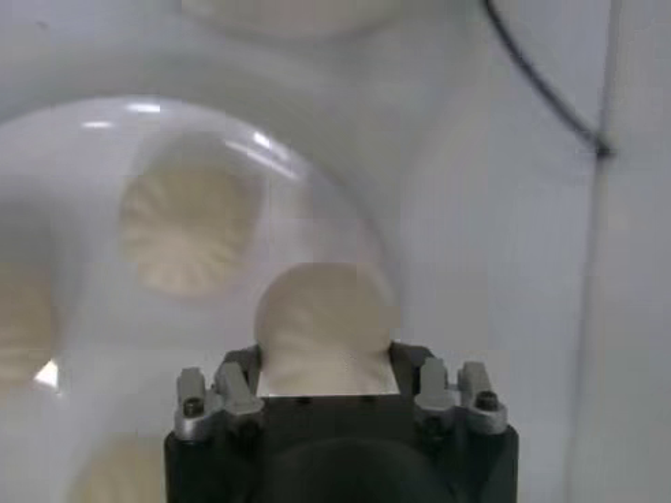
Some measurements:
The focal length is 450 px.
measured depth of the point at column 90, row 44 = 274 mm.
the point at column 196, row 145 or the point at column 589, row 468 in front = The point at column 196, row 145.
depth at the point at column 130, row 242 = 259 mm.
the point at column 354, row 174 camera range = 318 mm.
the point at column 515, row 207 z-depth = 355 mm.
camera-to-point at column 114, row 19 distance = 279 mm.
